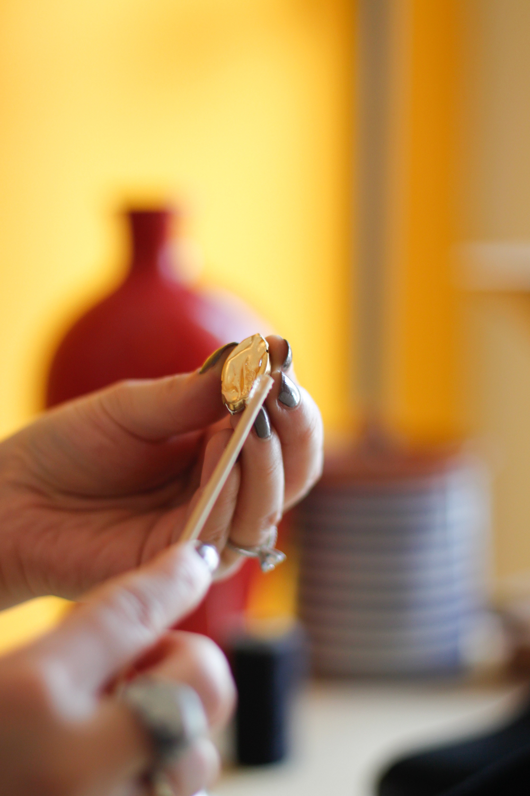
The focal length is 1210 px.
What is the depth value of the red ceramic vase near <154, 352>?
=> I'd estimate 0.709 m.
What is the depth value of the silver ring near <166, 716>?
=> I'd estimate 0.372 m.
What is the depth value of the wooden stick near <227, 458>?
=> I'd estimate 0.419 m.
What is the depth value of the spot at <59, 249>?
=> I'd estimate 0.960 m.
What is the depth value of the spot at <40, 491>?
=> I'd estimate 0.546 m.
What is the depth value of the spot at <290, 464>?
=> I'd estimate 0.481 m.
